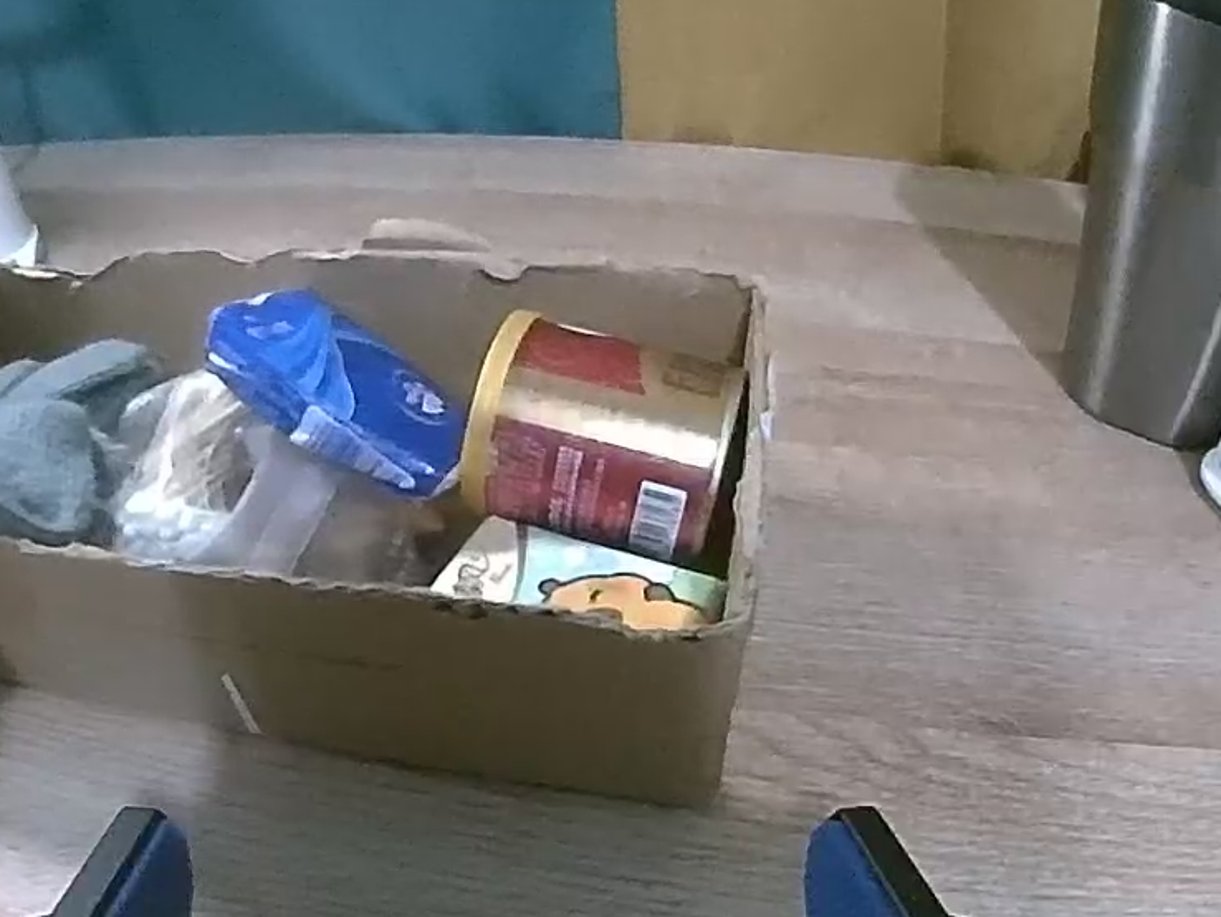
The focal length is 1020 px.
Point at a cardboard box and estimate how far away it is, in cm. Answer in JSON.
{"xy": [396, 676], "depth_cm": 20.4}
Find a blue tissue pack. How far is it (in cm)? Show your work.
Location: (313, 376)
Edge pixels: (220, 306), (452, 474)
Apparent size = sqrt((452 - 220)**2 + (474 - 306)**2) = 286 px
Physical size ~ 7.1 cm
Depth = focal length * physical size / apparent size = 1020 * 7.1 / 286 = 25.3 cm
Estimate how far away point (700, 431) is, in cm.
23.1
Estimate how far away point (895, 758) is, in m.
0.23
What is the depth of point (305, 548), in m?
0.23
